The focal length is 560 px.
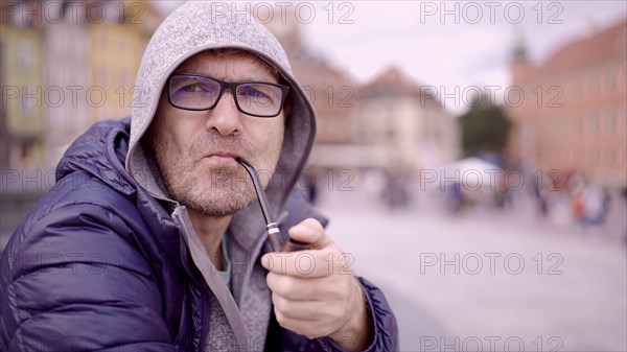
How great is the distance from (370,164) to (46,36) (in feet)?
111

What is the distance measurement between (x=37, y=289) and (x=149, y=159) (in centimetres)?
49

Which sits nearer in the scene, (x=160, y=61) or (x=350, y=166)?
(x=160, y=61)

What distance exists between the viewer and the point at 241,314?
141cm

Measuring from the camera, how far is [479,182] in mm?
22906

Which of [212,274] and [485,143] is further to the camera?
[485,143]

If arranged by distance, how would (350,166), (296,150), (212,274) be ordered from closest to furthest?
1. (212,274)
2. (296,150)
3. (350,166)

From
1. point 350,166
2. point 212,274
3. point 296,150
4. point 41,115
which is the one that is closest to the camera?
point 212,274

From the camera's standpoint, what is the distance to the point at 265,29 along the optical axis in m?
1.42

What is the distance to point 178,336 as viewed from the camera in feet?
3.86

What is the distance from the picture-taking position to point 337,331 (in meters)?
1.13

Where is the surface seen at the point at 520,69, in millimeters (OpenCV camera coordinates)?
(25571, -13140, 69312)

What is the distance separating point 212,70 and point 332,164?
174 feet

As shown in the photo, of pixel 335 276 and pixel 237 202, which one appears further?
pixel 237 202

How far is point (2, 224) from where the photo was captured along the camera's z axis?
19.5ft

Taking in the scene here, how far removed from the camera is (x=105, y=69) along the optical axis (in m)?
35.7

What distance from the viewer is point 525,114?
2522 inches

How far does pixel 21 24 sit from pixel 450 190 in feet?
79.7

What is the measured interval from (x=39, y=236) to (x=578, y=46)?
63199 mm

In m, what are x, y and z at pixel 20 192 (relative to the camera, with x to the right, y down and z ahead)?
(-3.24, 0.18, 6.21)

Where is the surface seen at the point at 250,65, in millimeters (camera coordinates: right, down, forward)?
(-149, -261, 1327)

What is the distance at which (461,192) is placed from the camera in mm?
19203

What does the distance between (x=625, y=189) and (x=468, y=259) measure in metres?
21.2
